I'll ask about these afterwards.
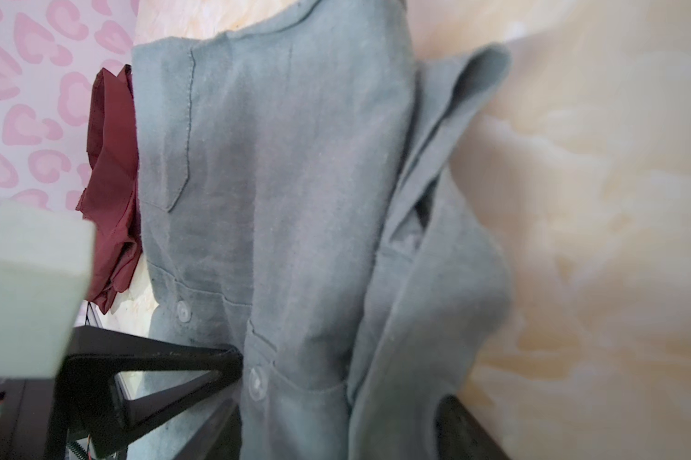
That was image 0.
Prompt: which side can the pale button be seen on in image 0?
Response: left

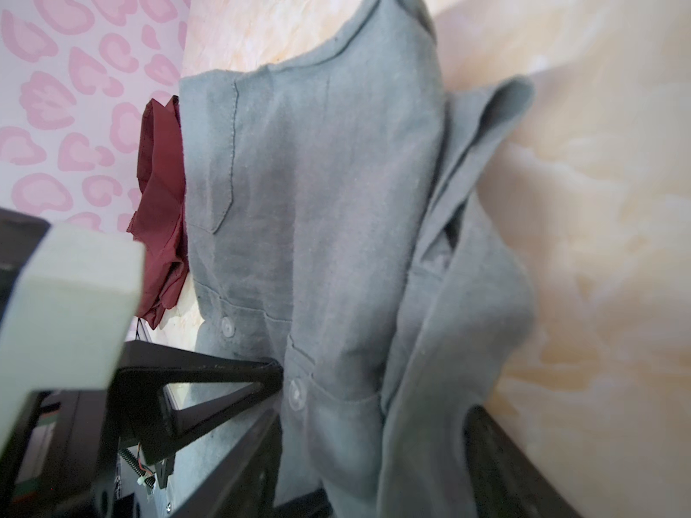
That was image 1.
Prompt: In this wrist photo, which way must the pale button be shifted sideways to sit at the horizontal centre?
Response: right

